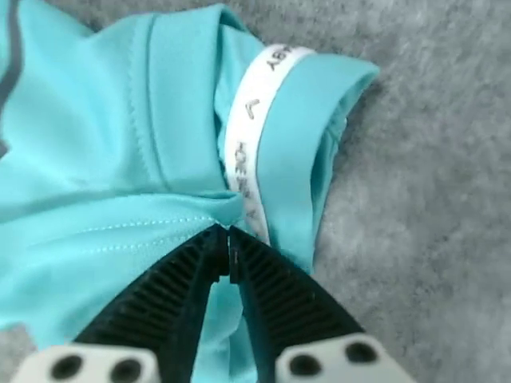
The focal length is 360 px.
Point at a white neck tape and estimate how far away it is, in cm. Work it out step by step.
Position in the image: (251, 136)
Edges: (243, 203), (279, 45)
Size in the image = √((279 − 243)² + (203 − 45)²) = 162 px
Physical size ≈ 5.7 cm
Depth = focal length × physical size ÷ size in the image = 360 × 5.7 ÷ 162 = 12.7 cm
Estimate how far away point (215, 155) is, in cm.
13.2
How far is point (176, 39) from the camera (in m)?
0.123
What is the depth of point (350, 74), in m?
0.117
